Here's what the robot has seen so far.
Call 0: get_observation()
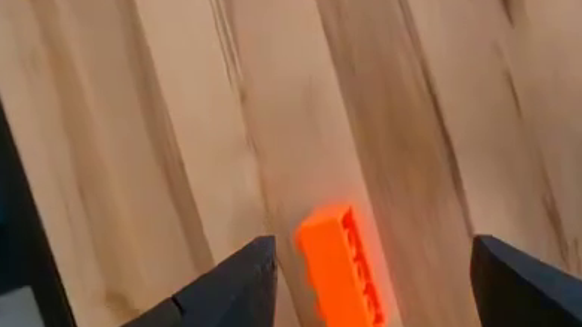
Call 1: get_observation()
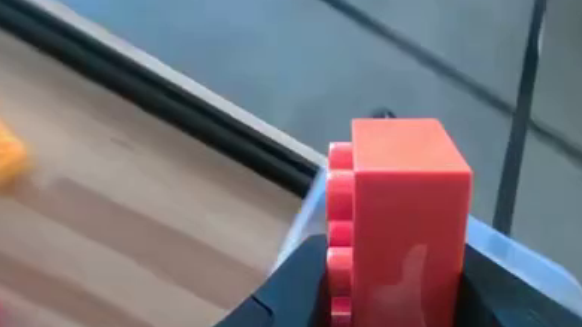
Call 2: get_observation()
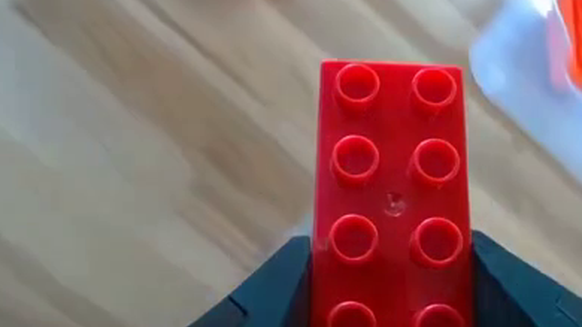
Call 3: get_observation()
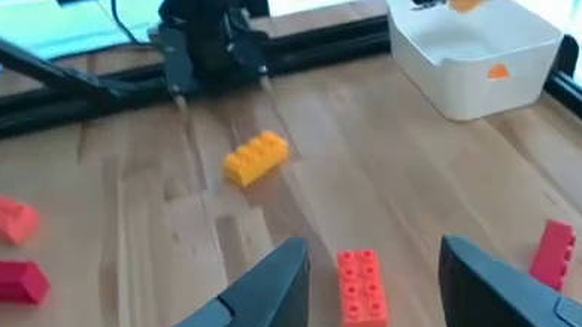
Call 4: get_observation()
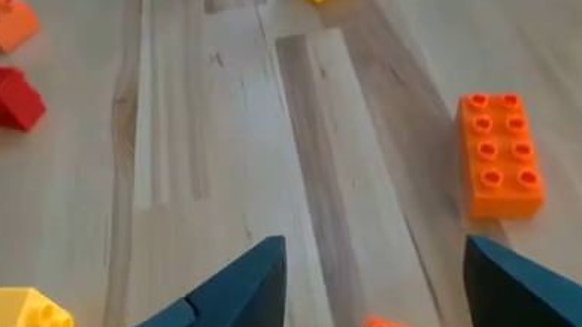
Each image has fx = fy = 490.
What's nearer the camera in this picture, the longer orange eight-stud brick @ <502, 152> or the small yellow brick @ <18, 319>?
The small yellow brick

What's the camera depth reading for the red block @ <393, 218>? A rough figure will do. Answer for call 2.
About 9 centimeters

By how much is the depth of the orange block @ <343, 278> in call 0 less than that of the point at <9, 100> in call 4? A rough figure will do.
7 centimeters

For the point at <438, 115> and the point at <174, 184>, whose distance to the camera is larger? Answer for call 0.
The point at <174, 184>

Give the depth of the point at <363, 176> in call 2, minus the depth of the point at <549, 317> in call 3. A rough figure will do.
3 centimeters

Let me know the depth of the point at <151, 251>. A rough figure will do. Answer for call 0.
About 27 centimeters

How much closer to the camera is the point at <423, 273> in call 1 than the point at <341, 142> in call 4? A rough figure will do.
18 centimeters

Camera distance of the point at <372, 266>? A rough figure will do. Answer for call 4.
About 22 centimeters

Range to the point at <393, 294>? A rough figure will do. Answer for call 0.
About 23 centimeters

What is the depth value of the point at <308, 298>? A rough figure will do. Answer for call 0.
About 25 centimeters

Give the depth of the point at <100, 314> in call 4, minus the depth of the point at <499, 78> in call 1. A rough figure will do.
-166 centimeters

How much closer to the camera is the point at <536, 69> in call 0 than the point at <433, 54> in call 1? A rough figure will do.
160 centimeters

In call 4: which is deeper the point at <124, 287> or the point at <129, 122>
The point at <129, 122>

